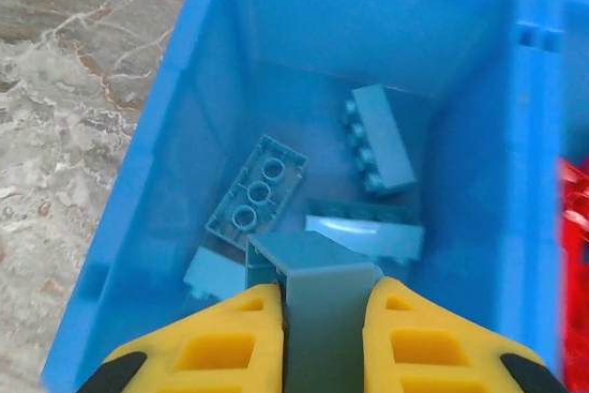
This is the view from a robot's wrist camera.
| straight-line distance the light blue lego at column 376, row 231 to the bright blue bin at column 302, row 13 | 12.7 cm |
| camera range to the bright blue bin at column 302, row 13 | 23.5 cm |
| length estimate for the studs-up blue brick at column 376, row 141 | 6.6 cm |
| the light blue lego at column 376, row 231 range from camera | 22.5 cm |
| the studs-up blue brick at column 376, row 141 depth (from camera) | 24.5 cm |
